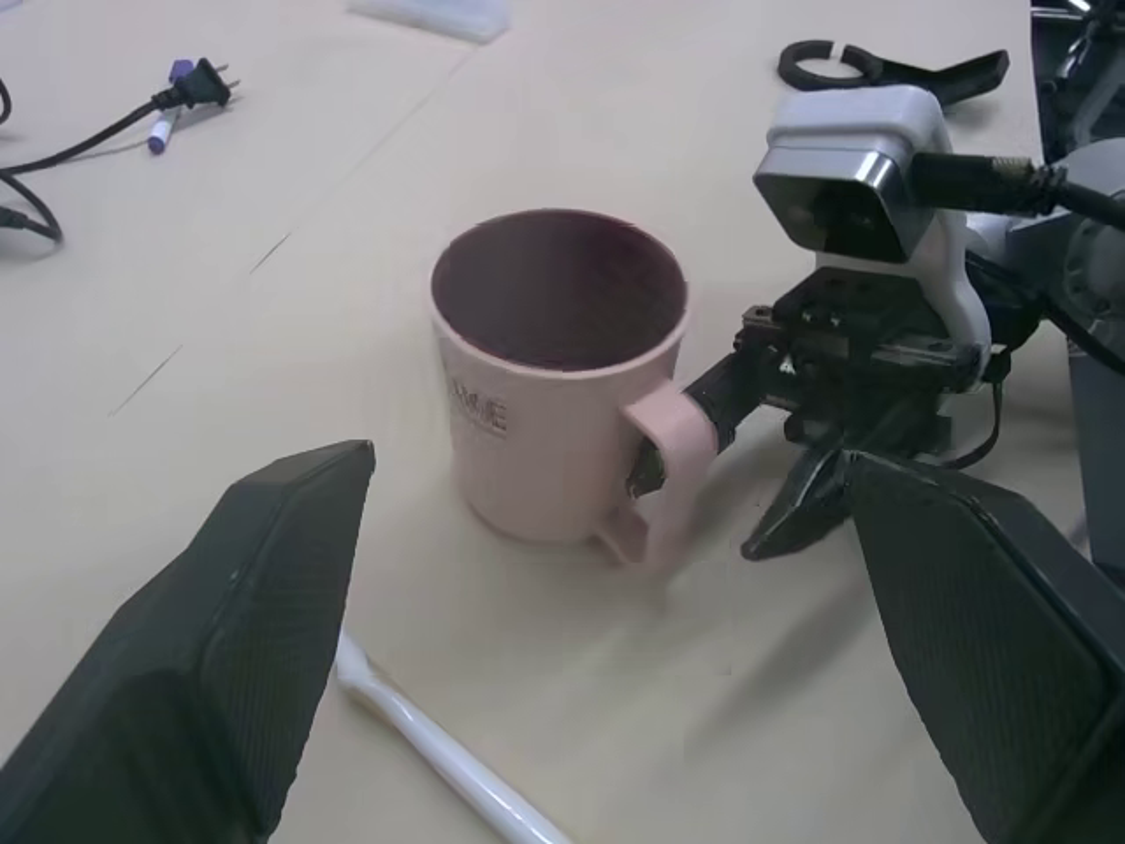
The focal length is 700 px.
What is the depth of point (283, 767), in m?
0.070
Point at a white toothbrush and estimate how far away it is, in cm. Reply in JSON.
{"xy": [370, 686], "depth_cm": 23.6}
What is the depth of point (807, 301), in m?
0.239
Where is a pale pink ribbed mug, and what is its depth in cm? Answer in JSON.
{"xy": [559, 306], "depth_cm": 24.5}
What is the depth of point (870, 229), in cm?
20.1
